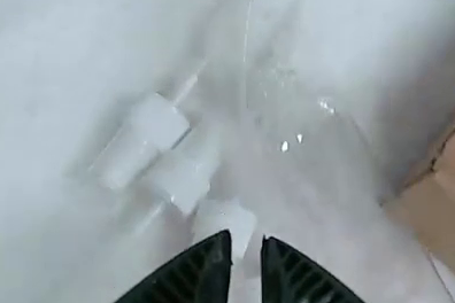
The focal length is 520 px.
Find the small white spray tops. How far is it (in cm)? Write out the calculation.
Position in the image: (141, 140)
Edge pixels: (98, 176), (176, 106)
Size in the image = √((176 − 98)² + (176 − 106)²) = 105 px
Real size ≈ 4.7 cm
Depth = focal length × real size / size in the image = 520 × 4.7 / 105 = 23.3 cm
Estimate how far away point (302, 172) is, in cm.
23.7
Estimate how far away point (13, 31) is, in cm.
24.7
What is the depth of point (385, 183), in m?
0.238
